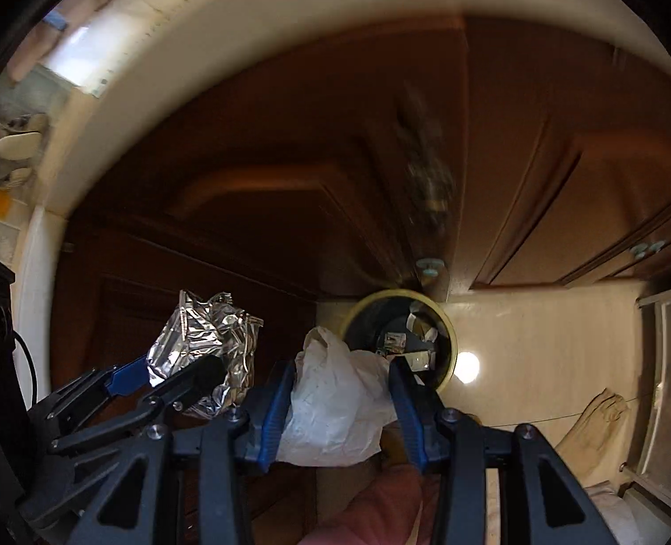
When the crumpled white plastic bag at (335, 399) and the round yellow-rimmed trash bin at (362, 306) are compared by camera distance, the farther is the round yellow-rimmed trash bin.
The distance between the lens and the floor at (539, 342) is 56.9 cm.
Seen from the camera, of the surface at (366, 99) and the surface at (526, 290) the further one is the surface at (526, 290).
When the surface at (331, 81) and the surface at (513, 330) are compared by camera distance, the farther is the surface at (513, 330).
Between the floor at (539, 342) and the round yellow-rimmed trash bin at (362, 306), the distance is 51.7 cm.
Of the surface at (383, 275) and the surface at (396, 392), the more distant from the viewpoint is the surface at (383, 275).
